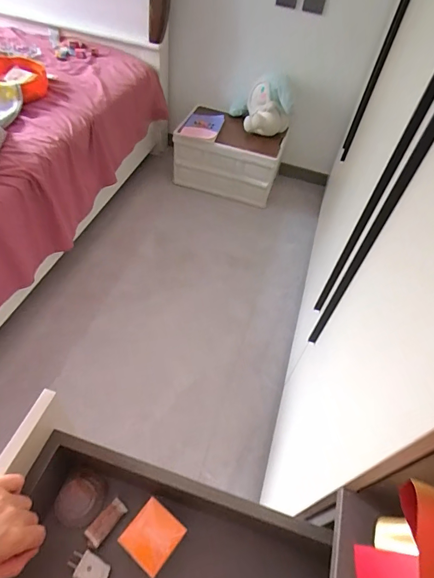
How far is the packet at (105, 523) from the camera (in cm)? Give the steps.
Edge pixels: (122, 502), (87, 545)
Physical span ≈ 7.8 cm
Span in the image = √((122 - 87)² + (545 - 502)²) = 55 px
Focal length ≈ 370 px
Distance from the camera = focal length × physical span / span in the image = 370 × 7.8 / 55 = 52.5 cm
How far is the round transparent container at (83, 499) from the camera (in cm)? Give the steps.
Edge pixels: (94, 472), (66, 527)
Physical span ≈ 8.8 cm
Span in the image = √((94 - 66)² + (527 - 472)²) = 62 px
Distance from the camera = focal length × physical span / span in the image = 370 × 8.8 / 62 = 52.5 cm
